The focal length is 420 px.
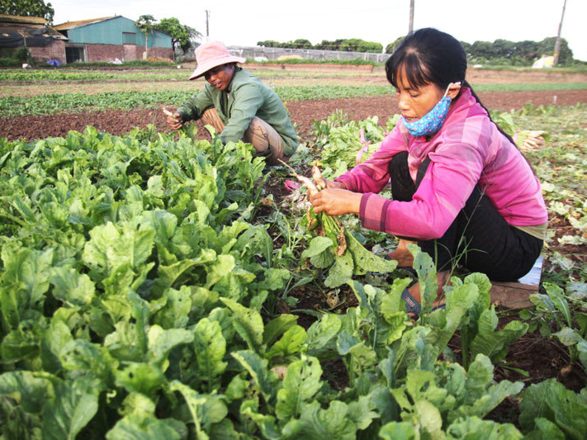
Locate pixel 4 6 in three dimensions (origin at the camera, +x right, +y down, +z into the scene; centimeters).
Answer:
(-3368, -2494, 4956)

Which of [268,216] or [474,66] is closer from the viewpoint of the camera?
[268,216]

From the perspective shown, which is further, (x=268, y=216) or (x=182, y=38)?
(x=182, y=38)

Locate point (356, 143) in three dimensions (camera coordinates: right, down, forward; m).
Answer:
(0.80, -0.97, 5.29)

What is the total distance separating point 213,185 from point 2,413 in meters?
1.58

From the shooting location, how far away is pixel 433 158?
6.47 feet

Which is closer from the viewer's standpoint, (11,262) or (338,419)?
(338,419)

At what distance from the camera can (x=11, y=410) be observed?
3.42ft

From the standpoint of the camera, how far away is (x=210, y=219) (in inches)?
86.3

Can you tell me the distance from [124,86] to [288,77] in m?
14.6

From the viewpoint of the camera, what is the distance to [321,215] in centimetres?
236

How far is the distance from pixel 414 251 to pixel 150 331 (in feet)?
3.56

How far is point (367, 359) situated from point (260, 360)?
34 centimetres

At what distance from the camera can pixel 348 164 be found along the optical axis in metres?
5.14

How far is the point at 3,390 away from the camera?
3.34 feet

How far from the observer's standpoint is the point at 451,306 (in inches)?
62.0

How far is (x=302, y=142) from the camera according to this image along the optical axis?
7.11 m

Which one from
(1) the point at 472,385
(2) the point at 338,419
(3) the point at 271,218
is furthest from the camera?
(3) the point at 271,218

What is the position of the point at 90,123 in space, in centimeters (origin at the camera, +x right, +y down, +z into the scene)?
(-472, -225, 984)

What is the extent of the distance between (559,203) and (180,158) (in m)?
3.69

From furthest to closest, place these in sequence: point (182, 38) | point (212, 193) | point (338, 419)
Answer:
point (182, 38) > point (212, 193) > point (338, 419)

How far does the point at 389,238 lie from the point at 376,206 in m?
1.27

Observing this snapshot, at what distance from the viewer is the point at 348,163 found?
5.10m
